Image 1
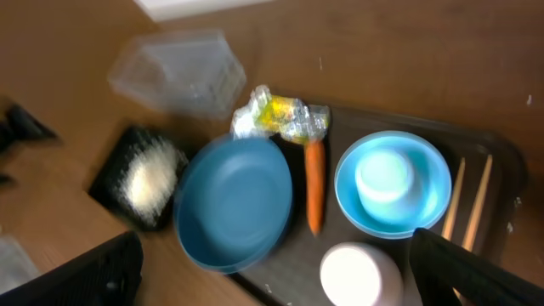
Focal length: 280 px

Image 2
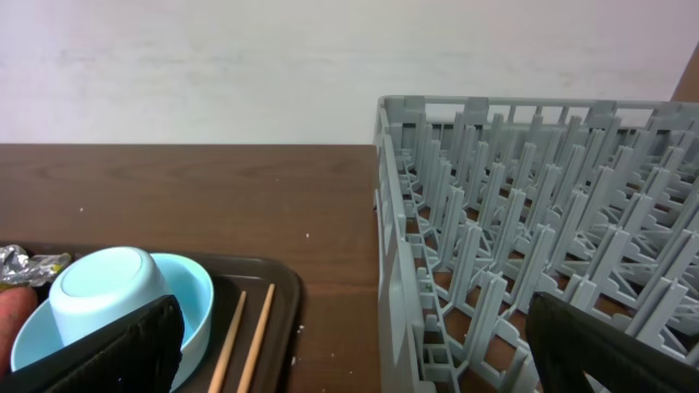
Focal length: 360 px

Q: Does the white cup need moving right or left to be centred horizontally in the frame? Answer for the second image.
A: right
